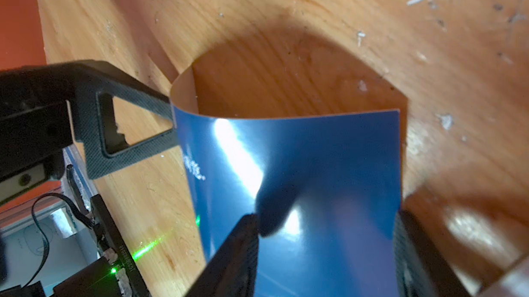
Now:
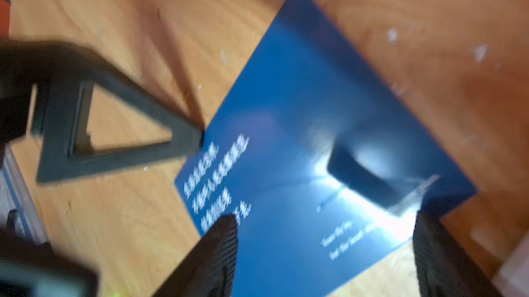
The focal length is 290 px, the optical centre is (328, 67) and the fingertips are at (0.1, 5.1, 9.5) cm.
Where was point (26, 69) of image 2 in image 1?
[47, 88]
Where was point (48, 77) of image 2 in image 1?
[72, 92]
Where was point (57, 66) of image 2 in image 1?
[76, 81]
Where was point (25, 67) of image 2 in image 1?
[46, 86]
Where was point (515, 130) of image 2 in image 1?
[476, 202]
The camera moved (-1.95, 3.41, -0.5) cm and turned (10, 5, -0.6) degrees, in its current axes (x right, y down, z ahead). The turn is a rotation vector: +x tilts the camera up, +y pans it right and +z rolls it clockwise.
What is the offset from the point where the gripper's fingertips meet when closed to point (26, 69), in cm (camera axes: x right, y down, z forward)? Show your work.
Match in image 1: (47, 88)
Lens distortion: small
Without the rotation = (47, 88) rotated by (-10, -5, 0.6) degrees = (-17, 141)
Parallax in y = 141 − 69 = 72 px
Pixels from centre = 141 − 67 = 74 px
Depth = (focal length × move down − pixels from centre × move ahead) / parallax = (290 × 3.41 − 74 × (-0.5)) / 72 = (988.9 − (-37)) / 72 = 1025.9 / 72 = 14.2 cm
Right of the camera = (x − centre x) × depth / focal length = (26 − 328) × 14.2 / 290 = -14.8 cm
Down from the camera = (y − centre y) × depth / focal length = (69 − 67) × 14.2 / 290 = 0.1 cm
From the fingertips = (right, down, depth) − fingertips = (-14.8, 0.1, 14.2) − (0.1, 5.1, 9.5) = (-14.9, -5.0, 4.7) cm
Between the fingers? no
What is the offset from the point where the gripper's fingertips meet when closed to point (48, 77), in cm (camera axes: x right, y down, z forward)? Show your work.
Match in image 1: (72, 92)
Lens distortion: small
Without the rotation = (72, 92) rotated by (-10, -5, 0.6) degrees = (13, 146)
Parallax in y = 146 − 77 = 69 px
Pixels from centre = 146 − 67 = 79 px
Depth = (focal length × move down − pixels from centre × move ahead) / parallax = (290 × 3.41 − 79 × (-0.5)) / 69 = (988.9 − (-39.5)) / 69 = 1028.4 / 69 = 14.9 cm
Right of the camera = (x − centre x) × depth / focal length = (48 − 328) × 14.9 / 290 = -14.4 cm
Down from the camera = (y − centre y) × depth / focal length = (77 − 67) × 14.9 / 290 = 0.5 cm
From the fingertips = (right, down, depth) − fingertips = (-14.4, 0.5, 14.9) − (0.1, 5.1, 9.5) = (-14.5, -4.6, 5.4) cm
Between the fingers? no
